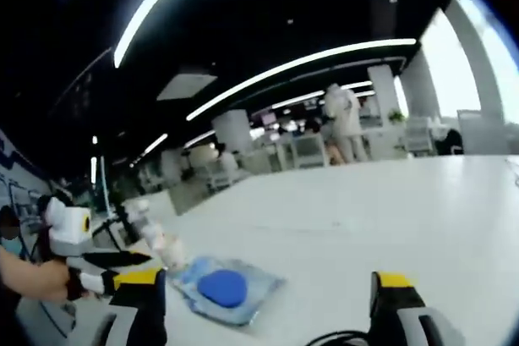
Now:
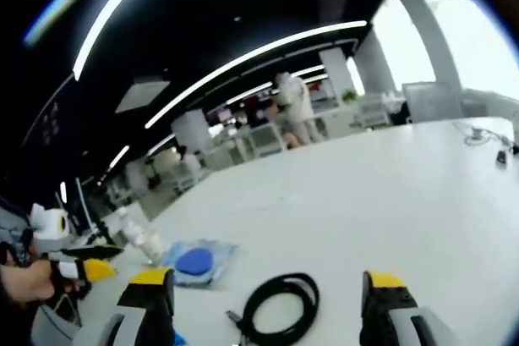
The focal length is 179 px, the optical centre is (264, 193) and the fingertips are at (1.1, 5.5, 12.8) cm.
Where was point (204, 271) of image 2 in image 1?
[235, 305]
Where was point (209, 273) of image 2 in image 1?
[242, 310]
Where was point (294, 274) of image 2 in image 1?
[354, 333]
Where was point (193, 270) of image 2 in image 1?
[221, 299]
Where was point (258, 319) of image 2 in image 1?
out of view
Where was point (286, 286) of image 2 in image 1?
out of view
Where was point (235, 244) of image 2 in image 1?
[280, 278]
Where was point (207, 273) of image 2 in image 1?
[239, 309]
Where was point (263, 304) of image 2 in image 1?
out of view
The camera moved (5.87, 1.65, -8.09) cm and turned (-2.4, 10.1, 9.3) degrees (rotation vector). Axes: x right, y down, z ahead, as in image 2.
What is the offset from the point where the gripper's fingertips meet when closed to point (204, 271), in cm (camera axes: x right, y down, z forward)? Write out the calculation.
In image 1: (235, 305)
Lens distortion: too large to triangulate
Estimated depth ≈ 30.7 cm
Right of the camera ≈ -11.7 cm
Down from the camera ≈ 15.0 cm
Offset = (right, down, depth) - fingertips = (-11.7, 15.0, 30.7) - (1.1, 5.5, 12.8) = (-12.8, 9.5, 17.9) cm
Between the fingers? no
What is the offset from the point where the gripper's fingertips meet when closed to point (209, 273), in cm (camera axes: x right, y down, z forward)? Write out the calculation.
In image 1: (242, 310)
Lens distortion: too large to triangulate
Estimated depth ≈ 29.5 cm
Right of the camera ≈ -10.2 cm
Down from the camera ≈ 14.7 cm
Offset = (right, down, depth) - fingertips = (-10.2, 14.7, 29.5) - (1.1, 5.5, 12.8) = (-11.3, 9.2, 16.7) cm
Between the fingers? no
